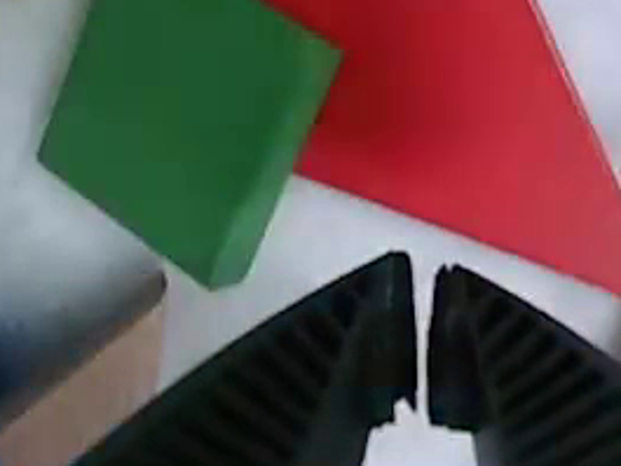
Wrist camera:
Tell me the distance from the camera to pixel (132, 366). Use m.
0.178 m
Tell me whether pixel (31, 181) is closer to the camera than pixel (577, 350). Answer yes or no.
no
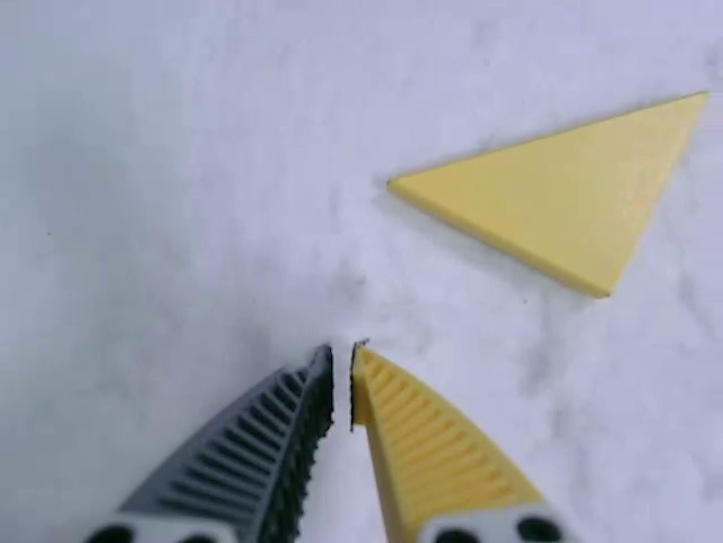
Tell me the distance from the camera to pixel (695, 373). Use m.
0.132 m
Tell me whether pixel (708, 436) is closer to the camera than pixel (254, 465). Answer yes or no.
no
